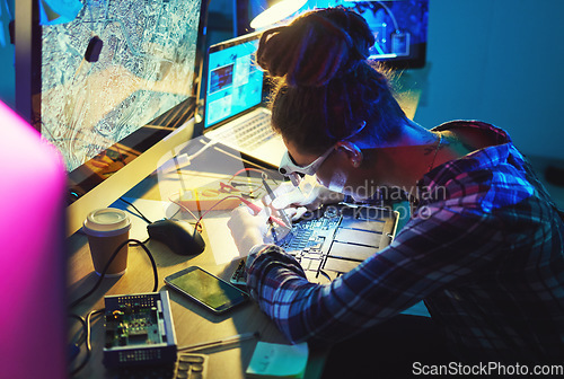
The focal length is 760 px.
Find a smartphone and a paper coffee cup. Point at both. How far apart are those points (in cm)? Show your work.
Smartphone: at (206, 289), depth ≈ 118.8 cm
Paper coffee cup: at (107, 239), depth ≈ 118.4 cm
Gap in the image plane ≈ 17.2 cm
Depth gap = 118.8 − 118.4 = 0.4 cm
Distance = √(gap in the image plane² + depth gap²) = √(17.2² + 0.4²) = 17.2 cm
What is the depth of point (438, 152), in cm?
119.1
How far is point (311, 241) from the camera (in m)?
1.33
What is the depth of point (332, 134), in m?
1.16
